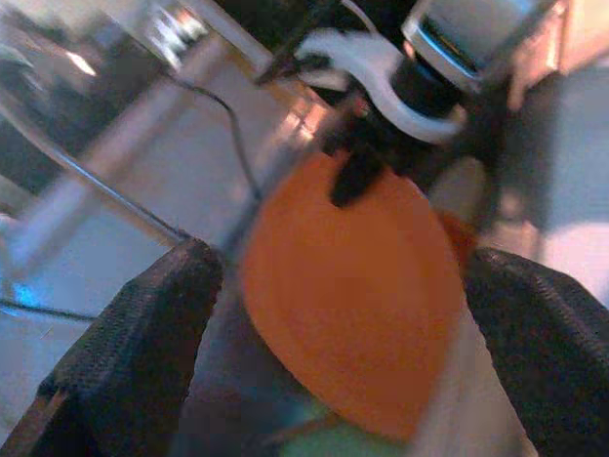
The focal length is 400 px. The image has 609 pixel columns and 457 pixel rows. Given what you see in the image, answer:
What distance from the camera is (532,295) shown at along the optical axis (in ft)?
0.247

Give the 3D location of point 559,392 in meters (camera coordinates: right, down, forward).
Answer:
(0.044, 0.028, 0.066)

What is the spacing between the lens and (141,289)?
0.076 m

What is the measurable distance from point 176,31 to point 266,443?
614 mm

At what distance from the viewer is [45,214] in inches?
18.71

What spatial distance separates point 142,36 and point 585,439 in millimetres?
702

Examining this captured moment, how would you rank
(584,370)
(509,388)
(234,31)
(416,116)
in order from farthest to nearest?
(234,31) → (416,116) → (509,388) → (584,370)

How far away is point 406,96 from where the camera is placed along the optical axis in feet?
0.787

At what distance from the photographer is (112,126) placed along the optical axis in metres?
0.562

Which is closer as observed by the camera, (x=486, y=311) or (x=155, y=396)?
(x=155, y=396)

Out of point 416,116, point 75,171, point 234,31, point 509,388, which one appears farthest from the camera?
point 234,31

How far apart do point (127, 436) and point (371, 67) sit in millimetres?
231

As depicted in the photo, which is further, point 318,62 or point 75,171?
point 75,171

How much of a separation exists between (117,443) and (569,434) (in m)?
0.073

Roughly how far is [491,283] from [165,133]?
23.08 inches

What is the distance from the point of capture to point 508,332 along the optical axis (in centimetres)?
8.2

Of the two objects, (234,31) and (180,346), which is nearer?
(180,346)

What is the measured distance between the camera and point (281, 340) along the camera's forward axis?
1.179 ft

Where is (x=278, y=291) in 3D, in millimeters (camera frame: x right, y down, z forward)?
(-24, 60, 370)

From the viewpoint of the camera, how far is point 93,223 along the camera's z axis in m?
0.506

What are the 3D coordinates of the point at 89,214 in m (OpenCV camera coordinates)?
(-0.278, -0.018, 0.506)

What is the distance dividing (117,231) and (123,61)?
11.11 inches

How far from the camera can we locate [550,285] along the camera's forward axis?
74mm
